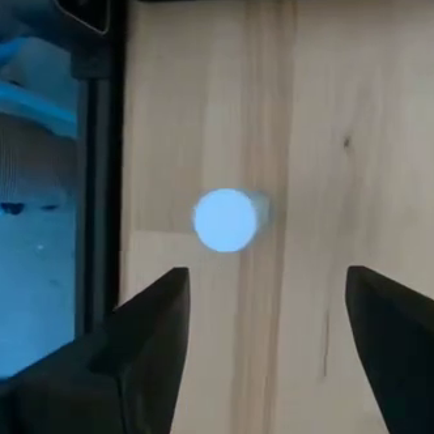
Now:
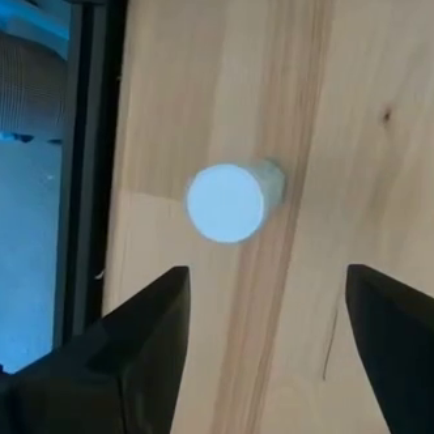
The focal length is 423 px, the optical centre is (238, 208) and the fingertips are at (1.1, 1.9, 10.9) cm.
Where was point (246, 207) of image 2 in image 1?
[242, 218]
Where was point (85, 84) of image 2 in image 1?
[93, 142]
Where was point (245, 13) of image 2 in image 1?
[223, 70]
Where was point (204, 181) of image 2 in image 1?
[206, 201]
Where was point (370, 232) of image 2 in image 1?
[346, 241]
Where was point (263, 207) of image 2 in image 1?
[255, 220]
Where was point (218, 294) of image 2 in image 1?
[223, 310]
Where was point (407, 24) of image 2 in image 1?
[352, 69]
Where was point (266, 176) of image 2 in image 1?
[254, 197]
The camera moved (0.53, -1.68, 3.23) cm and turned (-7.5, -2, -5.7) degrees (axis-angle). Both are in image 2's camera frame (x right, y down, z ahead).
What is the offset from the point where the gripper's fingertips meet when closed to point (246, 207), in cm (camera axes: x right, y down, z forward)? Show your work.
Same point in image 1: (242, 218)
Lens distortion: small
Without the rotation = (242, 218) rotated by (7.5, 2, 5.7) degrees = (259, 164)
Parallax in y = 164 - 207 = -43 px
Pixels from centre = 164 - 208 = -44 px
Depth = (focal length × move down - pixels from centre × move ahead) / parallax = (423 × (-1.68) - (-44) × 3.23) / (-43) = (-710.64 - (-142.12)) / (-43) = -568.52 / (-43) = 13.2 cm
Right of the camera = (x - centre x) × depth / focal length = (246 - 238) × 13.2 / 423 = 0.2 cm
Down from the camera = (y - centre y) × depth / focal length = (207 - 208) × 13.2 / 423 = 0.0 cm
From the fingertips = (right, down, depth) - fingertips = (0.2, 0.0, 13.2) - (1.1, 1.9, 10.9) = (-0.9, -1.9, 2.3) cm
Between the fingers? no
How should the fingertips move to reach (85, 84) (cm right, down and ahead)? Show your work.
Same point in image 1: (93, 142)
Lens distortion: small
Without the rotation = (93, 142) rotated by (7.5, 2, 5.7) degrees = (115, 71)
Parallax in x = 115 - 85 = 30 px
Pixels from centre = 115 - 238 = -123 px
Depth = (focal length × move right - pixels from centre × move ahead) / parallax = (423 × 0.53 - (-123) × 3.23) / 30 = (224.19 - (-397.29)) / 30 = 621.48 / 30 = 20.7 cm
Right of the camera = (x - centre x) × depth / focal length = (85 - 238) × 20.7 / 423 = -7.5 cm
Down from the camera = (y - centre y) × depth / focal length = (84 - 208) × 20.7 / 423 = -6.1 cm
From the fingertips = (right, down, depth) - fingertips = (-7.5, -6.1, 20.7) - (1.1, 1.9, 10.9) = (-8.6, -8.0, 9.8) cm
Between the fingers? no
